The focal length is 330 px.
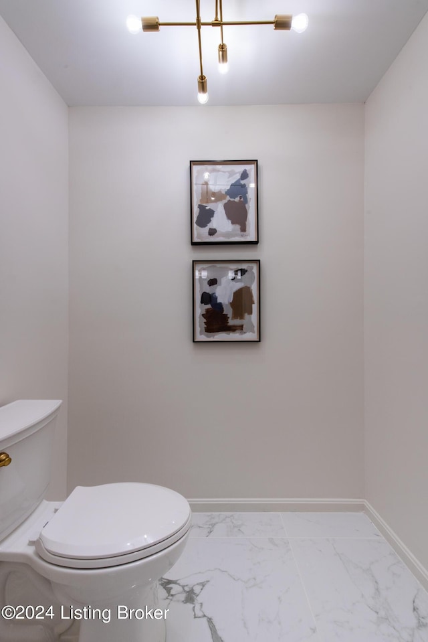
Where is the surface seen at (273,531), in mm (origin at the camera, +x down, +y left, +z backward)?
(1072, -301, -1702)

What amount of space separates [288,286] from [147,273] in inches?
31.7

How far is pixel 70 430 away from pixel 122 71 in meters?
1.89

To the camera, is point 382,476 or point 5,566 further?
point 382,476

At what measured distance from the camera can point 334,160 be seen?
188cm

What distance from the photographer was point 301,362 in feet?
6.23

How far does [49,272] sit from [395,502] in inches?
80.2

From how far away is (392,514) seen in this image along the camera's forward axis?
161cm

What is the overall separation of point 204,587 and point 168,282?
1.42 meters

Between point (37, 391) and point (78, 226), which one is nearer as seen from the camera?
point (37, 391)

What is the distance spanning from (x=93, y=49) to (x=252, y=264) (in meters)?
1.23

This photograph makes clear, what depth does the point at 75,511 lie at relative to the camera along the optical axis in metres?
1.09

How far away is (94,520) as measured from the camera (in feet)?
3.43

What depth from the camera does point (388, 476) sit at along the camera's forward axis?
1652 mm

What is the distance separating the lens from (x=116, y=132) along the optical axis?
1.89 metres

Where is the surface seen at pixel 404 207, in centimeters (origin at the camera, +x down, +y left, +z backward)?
(-52, -88, -154)

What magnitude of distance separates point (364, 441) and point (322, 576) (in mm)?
739

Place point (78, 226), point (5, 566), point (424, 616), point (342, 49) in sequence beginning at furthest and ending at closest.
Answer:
point (78, 226) > point (342, 49) > point (424, 616) > point (5, 566)

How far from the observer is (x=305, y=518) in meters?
1.82

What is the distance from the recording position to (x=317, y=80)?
170 centimetres

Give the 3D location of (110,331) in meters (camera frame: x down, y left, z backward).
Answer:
(0.06, 0.59, -1.90)

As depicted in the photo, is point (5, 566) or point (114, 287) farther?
point (114, 287)

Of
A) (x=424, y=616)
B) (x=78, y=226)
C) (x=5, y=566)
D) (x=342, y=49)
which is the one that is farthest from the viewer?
(x=78, y=226)
